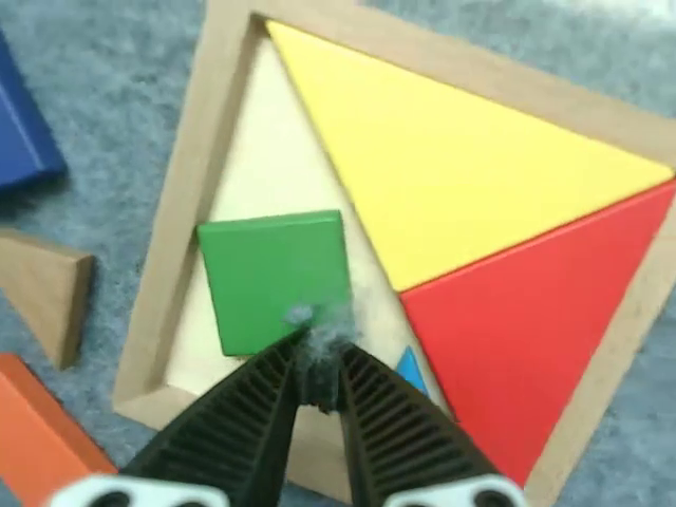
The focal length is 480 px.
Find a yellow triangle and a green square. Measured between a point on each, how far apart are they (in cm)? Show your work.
Yellow triangle: at (454, 176), depth ≈ 10.8 cm
Green square: at (270, 264), depth ≈ 11.7 cm
Difference across the image ≈ 4.8 cm
Depth difference = 11.7 - 10.8 = 0.9 cm
Total distance = sqrt(difference across the image^2 + depth difference^2) = sqrt(4.8^2 + 0.9^2) = 4.9 cm
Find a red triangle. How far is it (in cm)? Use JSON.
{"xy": [510, 326], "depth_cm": 11.6}
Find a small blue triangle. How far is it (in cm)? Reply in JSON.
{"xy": [407, 363], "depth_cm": 12.4}
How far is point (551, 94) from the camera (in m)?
0.103
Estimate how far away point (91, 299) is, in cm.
13.4
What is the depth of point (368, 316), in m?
0.125
